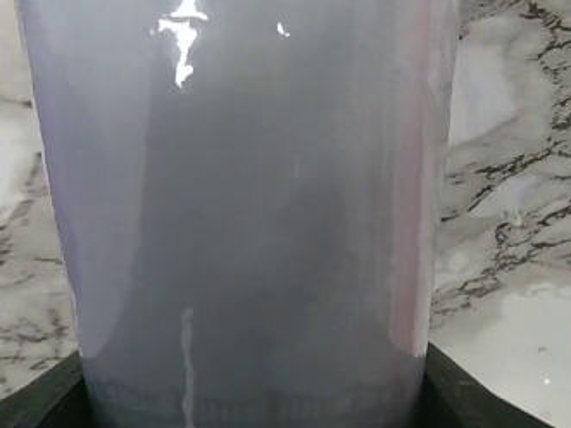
What distance is the spot at column 494, row 389 from the camera at, in centimeters? No need to be exact. 18 cm
What distance is the spot at column 404, row 209 from the camera at, in centimeters? No need to be exact. 10 cm
What distance is the spot at column 206, row 318 from the camera at, in centimeters? No need to be exact. 9 cm
What distance is the spot at column 16, row 192 from the camera at, in centimeters? No need to be exact. 20 cm
